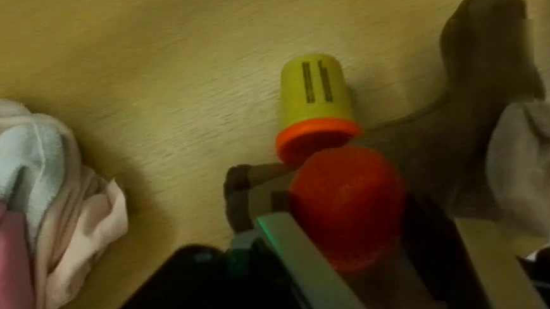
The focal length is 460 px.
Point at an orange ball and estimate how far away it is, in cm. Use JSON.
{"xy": [346, 190], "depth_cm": 15.2}
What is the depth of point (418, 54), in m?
0.286
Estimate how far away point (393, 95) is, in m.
0.284
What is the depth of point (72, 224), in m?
0.288
